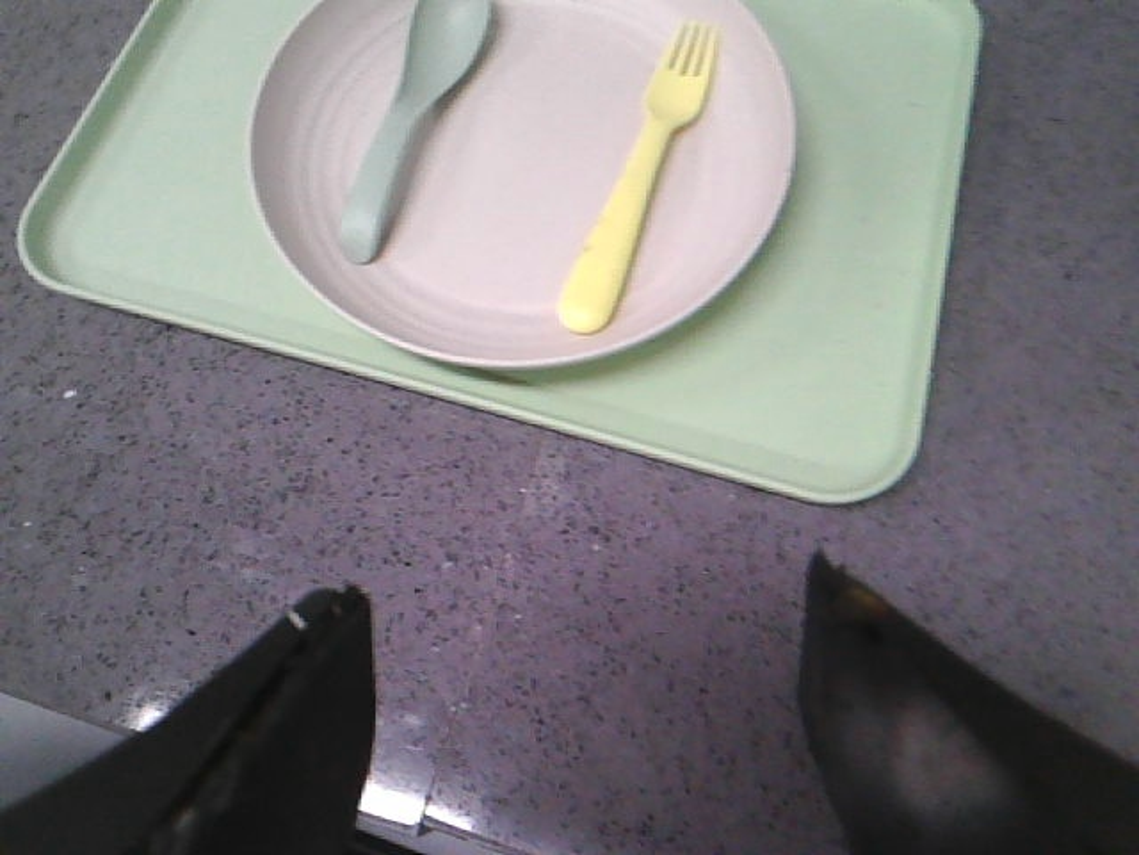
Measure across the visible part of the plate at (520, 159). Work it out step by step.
Actual span ≈ 21.3 cm
Edge pixels: (253, 184), (787, 184)
Span in the image = 787 − 253 = 534 px
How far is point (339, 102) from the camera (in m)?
0.402
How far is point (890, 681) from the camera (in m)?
0.087
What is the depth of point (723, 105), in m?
0.397
